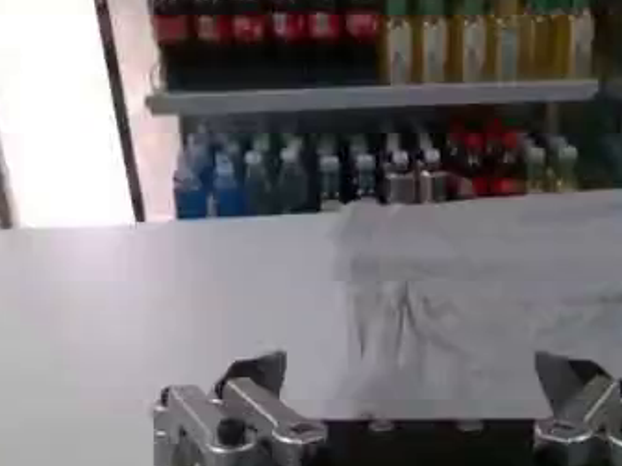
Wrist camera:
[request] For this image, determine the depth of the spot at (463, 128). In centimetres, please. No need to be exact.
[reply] 128 cm.
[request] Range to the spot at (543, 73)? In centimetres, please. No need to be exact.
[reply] 117 cm.
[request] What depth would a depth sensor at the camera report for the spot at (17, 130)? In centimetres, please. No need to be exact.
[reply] 189 cm.
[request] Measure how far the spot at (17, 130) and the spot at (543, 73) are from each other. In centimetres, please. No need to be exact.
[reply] 151 cm.
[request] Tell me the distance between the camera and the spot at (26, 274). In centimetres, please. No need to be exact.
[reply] 42 cm.
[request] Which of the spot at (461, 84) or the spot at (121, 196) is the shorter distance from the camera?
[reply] The spot at (461, 84).
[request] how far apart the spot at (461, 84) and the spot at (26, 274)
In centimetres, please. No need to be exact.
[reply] 95 cm.
